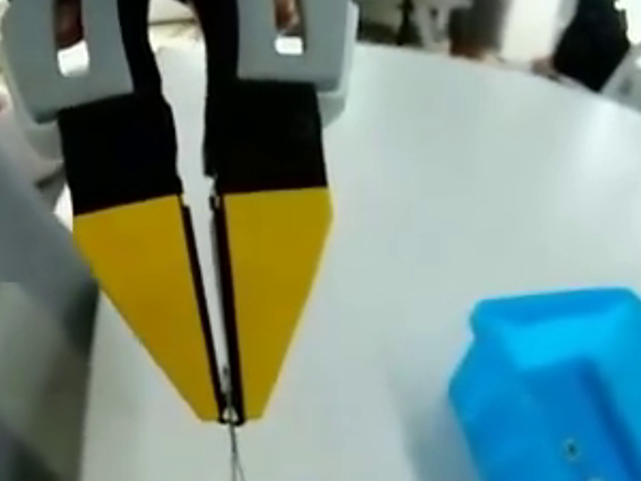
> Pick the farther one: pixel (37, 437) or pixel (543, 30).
Pixel (543, 30) is further.
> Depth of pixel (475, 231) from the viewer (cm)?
About 31.8 centimeters.
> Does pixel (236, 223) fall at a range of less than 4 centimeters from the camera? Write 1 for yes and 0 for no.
0
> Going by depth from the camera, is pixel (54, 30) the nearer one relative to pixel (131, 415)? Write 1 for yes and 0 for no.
1
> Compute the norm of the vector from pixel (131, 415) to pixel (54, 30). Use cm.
Around 15.9 centimeters, point to point.
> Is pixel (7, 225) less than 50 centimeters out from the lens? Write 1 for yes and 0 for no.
1
